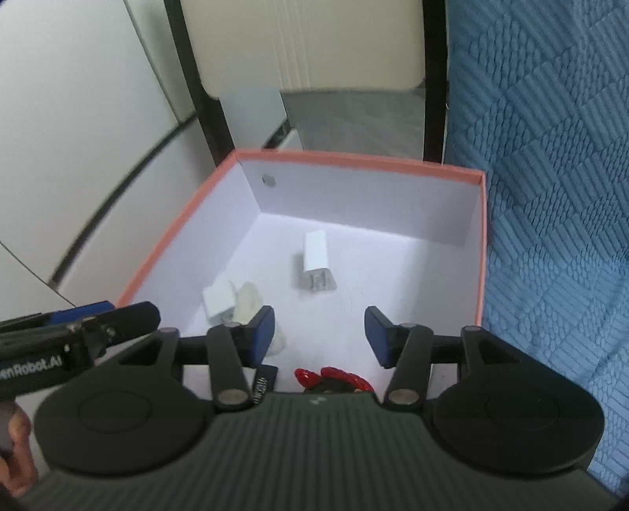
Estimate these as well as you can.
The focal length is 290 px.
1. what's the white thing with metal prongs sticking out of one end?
it's a charger plug.
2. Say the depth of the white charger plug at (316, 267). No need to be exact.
0.32 m
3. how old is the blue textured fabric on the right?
can't tell from the photo
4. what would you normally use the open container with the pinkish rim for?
it's normally used for holding or storing small things.
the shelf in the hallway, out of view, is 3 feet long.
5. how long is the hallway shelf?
the hallway shelf is 3 feet long.
